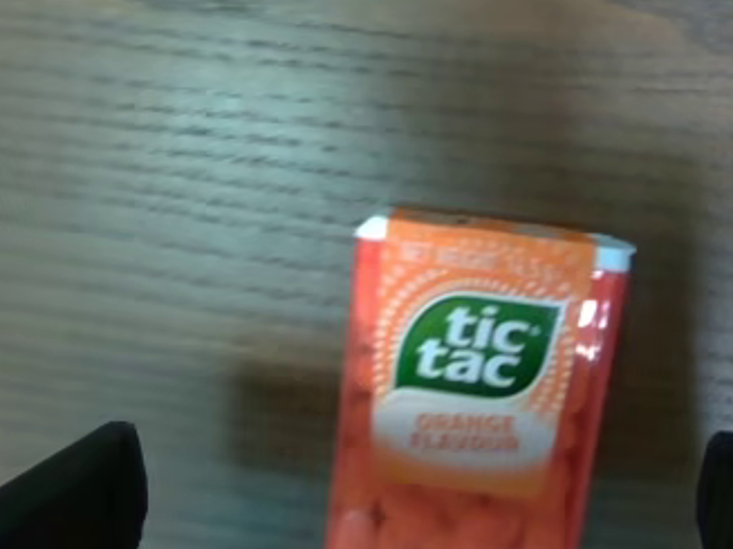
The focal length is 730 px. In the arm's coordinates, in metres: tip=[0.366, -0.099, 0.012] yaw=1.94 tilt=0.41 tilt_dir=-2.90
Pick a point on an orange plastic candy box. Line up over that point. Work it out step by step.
Orange plastic candy box: at (489, 296)
Going straight down, the gripper lands at: (407, 461)
Offset right in the picture: about 0.011 m
Offset up in the picture: about 0.024 m
Picture right, in the arm's axes = (cos(yaw), sin(yaw)) = (cos(1.94), sin(1.94)) = (-0.361, 0.933)
Picture up, in the arm's axes = (-sin(yaw), cos(yaw)) = (-0.933, -0.361)
Move = offset right * picture right + offset up * picture up = 0.011 * (-0.361, 0.933) + 0.024 * (-0.933, -0.361) = (-0.026, 0.002) m
Goal = tip + move = (0.366, -0.099) + (-0.026, 0.002) = (0.340, -0.097) m
Length of the move = sqrt((-0.026)^2 + 0.002^2) = 0.026 m
Lined up already (within 0.02 m)? 0.026 >= 0.02, so no
